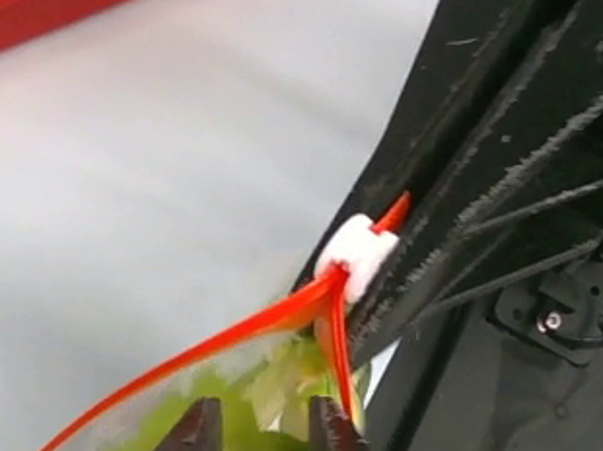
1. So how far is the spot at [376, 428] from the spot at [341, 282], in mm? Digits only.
321
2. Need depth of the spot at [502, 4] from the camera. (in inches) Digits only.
5.8
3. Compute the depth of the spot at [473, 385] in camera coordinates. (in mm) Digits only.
459
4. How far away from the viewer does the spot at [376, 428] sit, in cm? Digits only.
44.5
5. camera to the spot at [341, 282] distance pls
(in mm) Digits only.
144
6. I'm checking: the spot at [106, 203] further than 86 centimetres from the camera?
no
